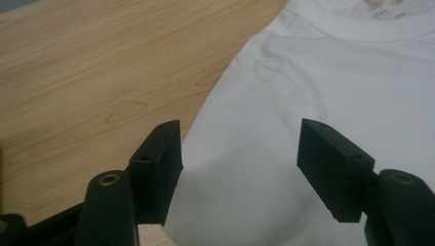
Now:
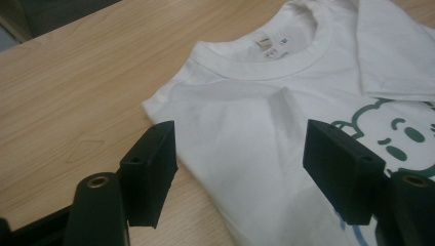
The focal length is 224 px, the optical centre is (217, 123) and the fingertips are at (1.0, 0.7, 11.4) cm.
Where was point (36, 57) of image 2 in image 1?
[82, 6]
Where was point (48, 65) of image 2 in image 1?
[94, 15]
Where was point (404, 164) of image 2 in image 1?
out of view
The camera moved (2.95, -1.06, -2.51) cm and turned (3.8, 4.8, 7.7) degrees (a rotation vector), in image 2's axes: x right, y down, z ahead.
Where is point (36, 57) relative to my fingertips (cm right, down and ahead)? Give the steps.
In image 1: (82, 6)
Lens distortion: small
Without the rotation = (82, 6) rotated by (-3.8, -4.8, -7.7) degrees = (45, 39)
Shift in y = 39 - 57 = -18 px
Pixels from centre = 39 - 123 = -84 px
Depth = (focal length × move down - pixels from centre × move ahead) / shift = (224 × (-1.06) - (-84) × (-2.51)) / (-18) = (-237.44 - 210.84) / (-18) = -448.28 / (-18) = 24.9 cm
Right of the camera ≈ -20.5 cm
Down from the camera ≈ -7.4 cm
Offset = (right, down, depth) - fingertips = (-20.5, -7.4, 24.9) - (1.0, 0.7, 11.4) = (-21.5, -8.1, 13.5) cm
Would closing now pinch that exact spot? no
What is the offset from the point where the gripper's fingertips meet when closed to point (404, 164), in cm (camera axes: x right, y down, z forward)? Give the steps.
In image 1: out of view, so can't triangulate
Estimated depth ≈ 15.5 cm
Right of the camera ≈ 13.1 cm
Down from the camera ≈ 2.9 cm
Offset = (right, down, depth) - fingertips = (13.1, 2.9, 15.5) - (1.0, 0.7, 11.4) = (12.1, 2.2, 4.1) cm
Would closing now pinch that exact spot? no
